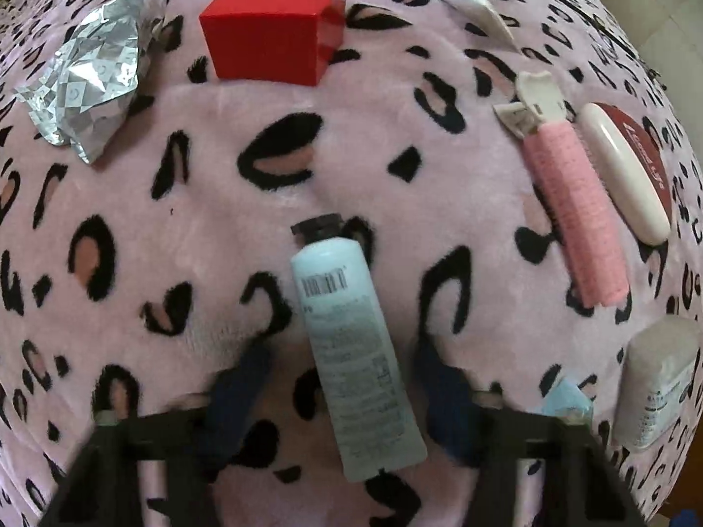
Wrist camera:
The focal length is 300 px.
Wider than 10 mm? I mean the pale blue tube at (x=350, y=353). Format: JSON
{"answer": true}
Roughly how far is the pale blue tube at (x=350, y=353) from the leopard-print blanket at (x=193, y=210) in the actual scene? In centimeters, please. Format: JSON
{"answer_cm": 7.6}
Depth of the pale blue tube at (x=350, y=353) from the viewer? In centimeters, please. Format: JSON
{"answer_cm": 9.5}
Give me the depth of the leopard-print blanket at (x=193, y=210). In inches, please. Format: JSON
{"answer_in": 4.0}
